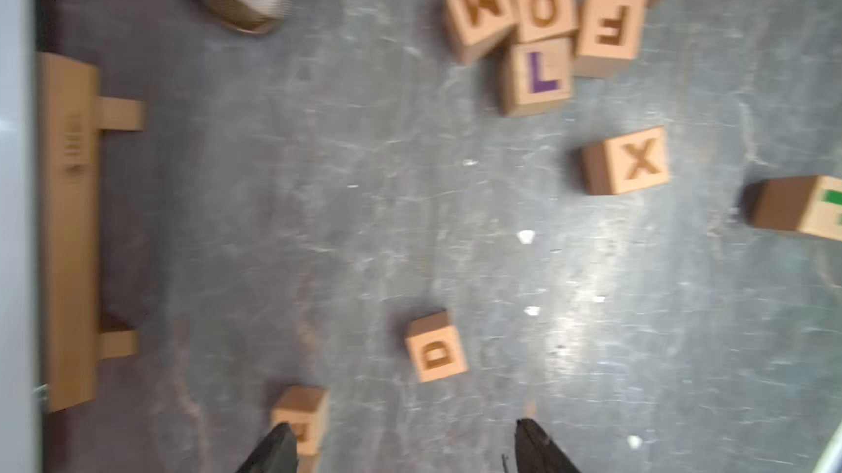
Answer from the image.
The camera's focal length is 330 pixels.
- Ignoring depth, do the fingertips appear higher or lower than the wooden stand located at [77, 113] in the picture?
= lower
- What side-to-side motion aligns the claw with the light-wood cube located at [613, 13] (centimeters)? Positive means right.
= +11.1
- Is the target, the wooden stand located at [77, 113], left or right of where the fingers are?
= left
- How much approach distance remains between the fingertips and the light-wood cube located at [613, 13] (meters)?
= 0.148
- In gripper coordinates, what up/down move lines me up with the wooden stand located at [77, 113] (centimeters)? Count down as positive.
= -6.9
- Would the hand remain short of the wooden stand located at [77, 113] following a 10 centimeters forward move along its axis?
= yes
